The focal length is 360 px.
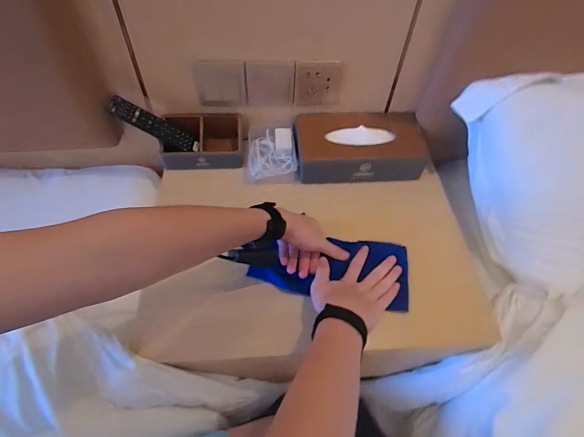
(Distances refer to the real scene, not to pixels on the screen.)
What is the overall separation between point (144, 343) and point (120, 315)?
0.349 feet

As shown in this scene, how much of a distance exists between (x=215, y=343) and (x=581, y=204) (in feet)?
2.036

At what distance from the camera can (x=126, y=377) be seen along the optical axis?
490 mm

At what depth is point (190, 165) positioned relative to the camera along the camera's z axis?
2.282ft

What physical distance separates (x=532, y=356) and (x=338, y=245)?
33.1cm

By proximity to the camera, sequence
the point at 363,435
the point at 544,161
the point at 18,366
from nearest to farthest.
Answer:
1. the point at 18,366
2. the point at 544,161
3. the point at 363,435

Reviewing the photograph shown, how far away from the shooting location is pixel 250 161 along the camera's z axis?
0.695m

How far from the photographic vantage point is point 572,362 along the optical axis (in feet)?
1.799

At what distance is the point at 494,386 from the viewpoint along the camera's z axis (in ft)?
1.820

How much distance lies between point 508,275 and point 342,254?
30.2cm

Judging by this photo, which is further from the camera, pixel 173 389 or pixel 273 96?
pixel 273 96

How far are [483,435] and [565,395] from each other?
13.2 cm

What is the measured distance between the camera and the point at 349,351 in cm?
37.2

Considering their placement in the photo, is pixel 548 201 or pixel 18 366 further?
pixel 548 201

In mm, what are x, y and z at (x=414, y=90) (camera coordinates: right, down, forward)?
(234, -244, 687)

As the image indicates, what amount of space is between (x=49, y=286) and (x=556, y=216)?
0.711 metres

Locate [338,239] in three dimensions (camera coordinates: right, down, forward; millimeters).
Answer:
(80, 36, 621)

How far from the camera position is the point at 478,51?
0.615m

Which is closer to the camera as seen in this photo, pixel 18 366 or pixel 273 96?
pixel 18 366

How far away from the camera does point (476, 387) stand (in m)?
0.571

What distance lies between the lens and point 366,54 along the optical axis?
0.658 m

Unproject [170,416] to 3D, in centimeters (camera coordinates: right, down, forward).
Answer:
(-17.3, 28.3, 51.3)

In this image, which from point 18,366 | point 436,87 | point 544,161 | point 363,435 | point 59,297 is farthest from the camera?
point 363,435
